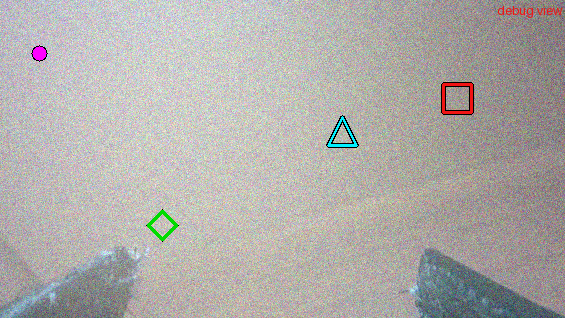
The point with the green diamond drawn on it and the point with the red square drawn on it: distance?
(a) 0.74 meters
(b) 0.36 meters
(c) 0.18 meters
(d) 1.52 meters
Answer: (a)
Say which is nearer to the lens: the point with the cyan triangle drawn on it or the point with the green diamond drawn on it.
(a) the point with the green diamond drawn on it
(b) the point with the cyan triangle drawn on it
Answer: (b)
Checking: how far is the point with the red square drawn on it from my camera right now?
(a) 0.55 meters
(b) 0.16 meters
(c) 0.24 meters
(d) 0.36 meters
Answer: (a)
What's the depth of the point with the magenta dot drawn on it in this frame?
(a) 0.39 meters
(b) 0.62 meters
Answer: (b)
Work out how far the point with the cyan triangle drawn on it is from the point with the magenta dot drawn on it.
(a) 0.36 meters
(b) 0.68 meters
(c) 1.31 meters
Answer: (b)
